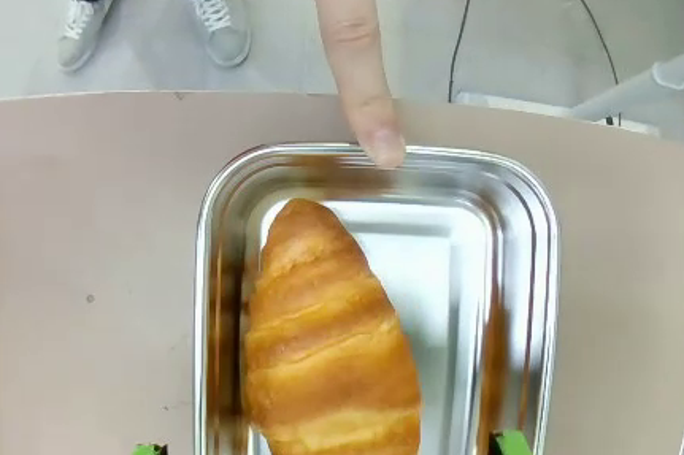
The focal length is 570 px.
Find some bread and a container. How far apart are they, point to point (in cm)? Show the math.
Bread: pixel (329, 365), depth ≈ 20.5 cm
Container: pixel (224, 428), depth ≈ 22.1 cm
Gap in the image plane ≈ 4.9 cm
Depth gap = 22.1 - 20.5 = 1.6 cm
Total distance = sqrt(gap in the image plane^2 + depth gap^2) = sqrt(4.9^2 + 1.6^2) = 5.2 cm
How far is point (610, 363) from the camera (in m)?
0.25
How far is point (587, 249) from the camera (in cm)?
24.2
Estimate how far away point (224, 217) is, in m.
0.21
